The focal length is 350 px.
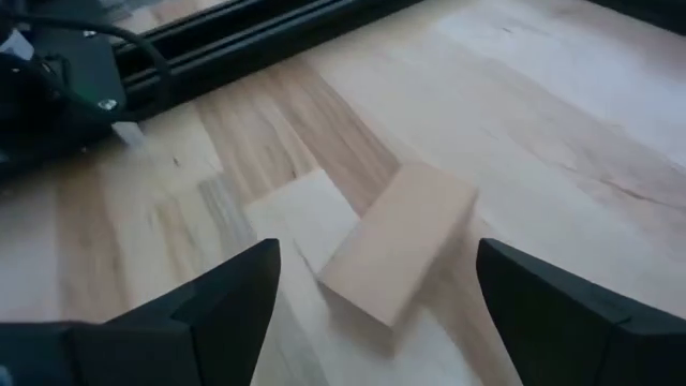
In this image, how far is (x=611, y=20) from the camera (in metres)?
0.23

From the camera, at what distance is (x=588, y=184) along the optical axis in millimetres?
154

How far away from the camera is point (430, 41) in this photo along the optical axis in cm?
24.1

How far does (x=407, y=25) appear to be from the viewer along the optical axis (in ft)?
0.85

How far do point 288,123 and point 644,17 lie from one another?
0.24 metres

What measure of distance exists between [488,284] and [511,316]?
0.50 inches

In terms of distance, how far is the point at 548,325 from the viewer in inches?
2.91

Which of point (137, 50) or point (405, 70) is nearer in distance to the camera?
point (405, 70)

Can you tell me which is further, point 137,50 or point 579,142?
point 137,50

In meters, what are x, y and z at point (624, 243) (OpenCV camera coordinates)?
(0.109, 0.019, 0.135)

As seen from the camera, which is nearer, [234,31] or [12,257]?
[12,257]

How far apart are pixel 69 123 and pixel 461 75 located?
0.759 ft

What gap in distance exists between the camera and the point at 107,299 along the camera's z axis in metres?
0.15

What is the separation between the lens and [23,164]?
19.0 centimetres

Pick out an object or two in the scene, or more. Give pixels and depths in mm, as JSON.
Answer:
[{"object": "wood bar", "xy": [399, 254], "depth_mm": 112}]

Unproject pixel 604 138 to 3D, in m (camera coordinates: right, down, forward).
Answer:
(0.125, -0.027, 0.169)

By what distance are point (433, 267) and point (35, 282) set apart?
180mm

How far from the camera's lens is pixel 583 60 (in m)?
0.21
